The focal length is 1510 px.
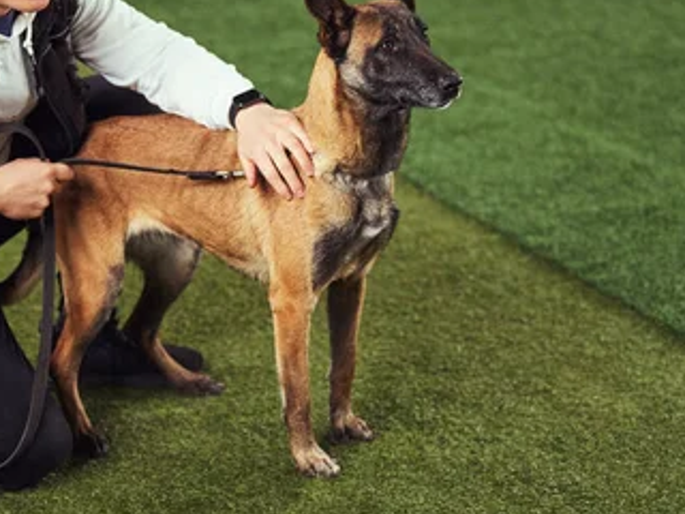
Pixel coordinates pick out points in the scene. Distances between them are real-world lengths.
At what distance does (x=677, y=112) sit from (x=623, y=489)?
2257 mm

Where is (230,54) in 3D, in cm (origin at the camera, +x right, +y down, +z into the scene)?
(-40, -72, 539)

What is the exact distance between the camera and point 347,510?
2.86 meters

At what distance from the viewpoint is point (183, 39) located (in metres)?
3.17

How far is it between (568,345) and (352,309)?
70 cm

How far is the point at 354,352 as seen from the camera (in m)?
3.05

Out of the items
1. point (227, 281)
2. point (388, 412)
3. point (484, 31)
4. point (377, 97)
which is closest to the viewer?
point (377, 97)

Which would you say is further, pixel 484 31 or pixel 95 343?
pixel 484 31

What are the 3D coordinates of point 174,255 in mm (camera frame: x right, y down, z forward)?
(-356, -2, 3189)

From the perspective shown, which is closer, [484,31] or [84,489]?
[84,489]

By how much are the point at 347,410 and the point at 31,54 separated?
954 mm

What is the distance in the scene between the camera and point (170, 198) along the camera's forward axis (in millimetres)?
2922

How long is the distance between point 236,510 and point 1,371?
540mm

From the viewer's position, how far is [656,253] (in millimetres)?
3946

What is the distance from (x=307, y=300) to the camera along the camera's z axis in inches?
112

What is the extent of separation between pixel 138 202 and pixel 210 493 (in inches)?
23.1

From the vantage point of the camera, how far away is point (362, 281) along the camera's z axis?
300cm

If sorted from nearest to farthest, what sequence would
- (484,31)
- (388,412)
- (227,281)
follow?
(388,412), (227,281), (484,31)

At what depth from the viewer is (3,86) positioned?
2.86m

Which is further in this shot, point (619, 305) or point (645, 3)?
point (645, 3)

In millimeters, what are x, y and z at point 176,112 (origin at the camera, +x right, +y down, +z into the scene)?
(-339, -295, 3073)

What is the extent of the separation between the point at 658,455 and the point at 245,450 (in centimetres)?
84

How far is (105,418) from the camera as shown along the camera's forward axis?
321 centimetres
